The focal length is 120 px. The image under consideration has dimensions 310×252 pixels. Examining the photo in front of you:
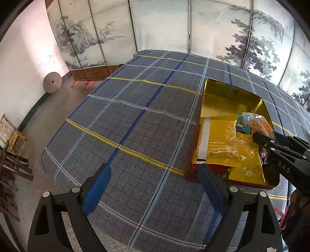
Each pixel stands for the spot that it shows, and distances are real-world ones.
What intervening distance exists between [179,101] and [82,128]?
0.800ft

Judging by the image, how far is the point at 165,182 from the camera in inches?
6.86

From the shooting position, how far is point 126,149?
8.40 inches

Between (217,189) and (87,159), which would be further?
(87,159)

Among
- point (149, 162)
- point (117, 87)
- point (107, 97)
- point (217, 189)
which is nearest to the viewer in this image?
point (217, 189)

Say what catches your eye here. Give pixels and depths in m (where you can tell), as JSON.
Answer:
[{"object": "round stone disc", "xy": [52, 83]}, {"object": "painted folding screen", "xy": [164, 25]}, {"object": "grey-blue plaid cloth", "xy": [136, 120], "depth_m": 0.251}]

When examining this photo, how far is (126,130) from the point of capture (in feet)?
0.782

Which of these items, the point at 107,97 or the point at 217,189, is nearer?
the point at 217,189

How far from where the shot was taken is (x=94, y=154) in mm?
210

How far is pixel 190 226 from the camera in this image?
0.128m

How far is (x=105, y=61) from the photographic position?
3.872ft

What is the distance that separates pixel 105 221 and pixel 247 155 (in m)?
0.238

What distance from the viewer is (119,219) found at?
0.462 feet

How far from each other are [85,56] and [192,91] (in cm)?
158.9

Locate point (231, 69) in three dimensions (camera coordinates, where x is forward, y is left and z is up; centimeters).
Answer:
(39.2, -33.8, 27.4)

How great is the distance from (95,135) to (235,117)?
0.903 feet

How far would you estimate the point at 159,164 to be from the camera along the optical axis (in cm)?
19.2

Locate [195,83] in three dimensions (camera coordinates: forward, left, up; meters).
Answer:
(0.322, -0.124, 0.146)
